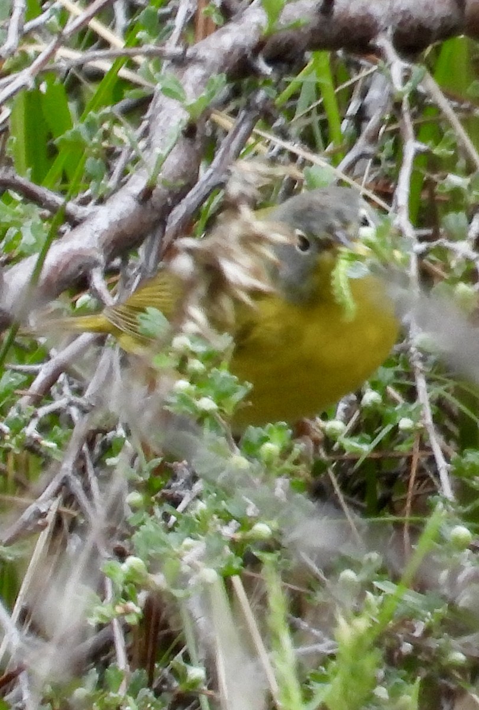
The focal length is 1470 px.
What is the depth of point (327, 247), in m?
0.37
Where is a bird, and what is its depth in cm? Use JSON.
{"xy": [286, 313], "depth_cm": 37.8}
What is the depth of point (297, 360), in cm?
37.5
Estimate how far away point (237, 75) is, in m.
0.36
